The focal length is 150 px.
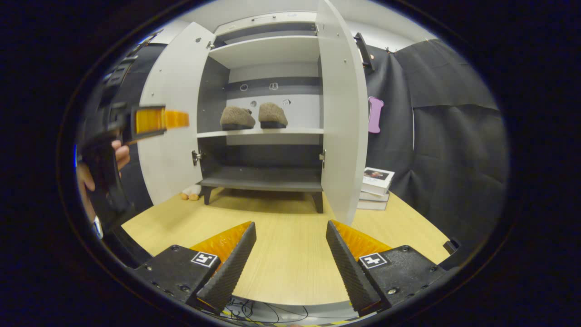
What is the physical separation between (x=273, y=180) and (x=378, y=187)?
1.334 feet

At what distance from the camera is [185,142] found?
392mm

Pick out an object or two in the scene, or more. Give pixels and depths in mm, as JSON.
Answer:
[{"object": "wooden floor", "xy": [281, 254], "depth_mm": 296}, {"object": "small plush toy", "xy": [190, 194], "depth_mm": 561}]

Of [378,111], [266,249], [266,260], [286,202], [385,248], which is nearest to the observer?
[385,248]

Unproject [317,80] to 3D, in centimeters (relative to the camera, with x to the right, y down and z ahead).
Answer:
(12.6, -48.6, 58.9)

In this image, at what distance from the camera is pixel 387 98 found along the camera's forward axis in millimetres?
766

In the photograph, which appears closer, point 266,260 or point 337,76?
point 337,76

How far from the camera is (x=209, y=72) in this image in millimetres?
428

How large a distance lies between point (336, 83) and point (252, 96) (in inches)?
21.18

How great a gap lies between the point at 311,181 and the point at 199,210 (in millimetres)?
464

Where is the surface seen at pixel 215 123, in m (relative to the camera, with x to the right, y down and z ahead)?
(-0.354, -0.231, 0.583)

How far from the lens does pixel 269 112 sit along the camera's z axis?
380 millimetres

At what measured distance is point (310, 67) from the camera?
0.569m

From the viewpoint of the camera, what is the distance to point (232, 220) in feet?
1.420

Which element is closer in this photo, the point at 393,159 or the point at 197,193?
the point at 197,193

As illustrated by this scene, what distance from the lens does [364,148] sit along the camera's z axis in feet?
0.597

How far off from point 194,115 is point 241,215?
1.491 feet

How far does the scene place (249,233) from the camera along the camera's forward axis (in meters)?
0.123
